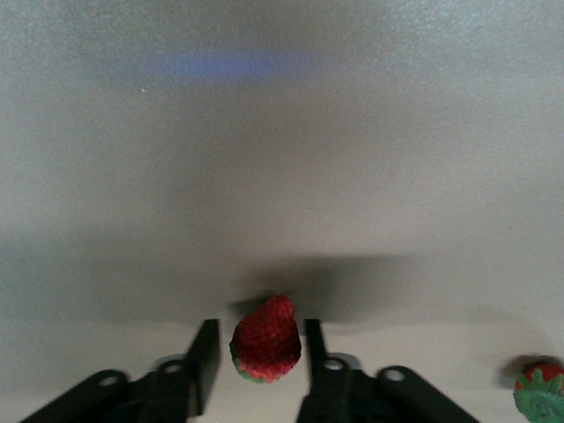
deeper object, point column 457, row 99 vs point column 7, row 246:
Point column 7, row 246
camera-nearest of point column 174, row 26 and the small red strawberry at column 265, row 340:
Point column 174, row 26
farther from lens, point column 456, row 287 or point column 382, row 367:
Point column 382, row 367
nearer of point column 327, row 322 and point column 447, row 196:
Point column 447, row 196
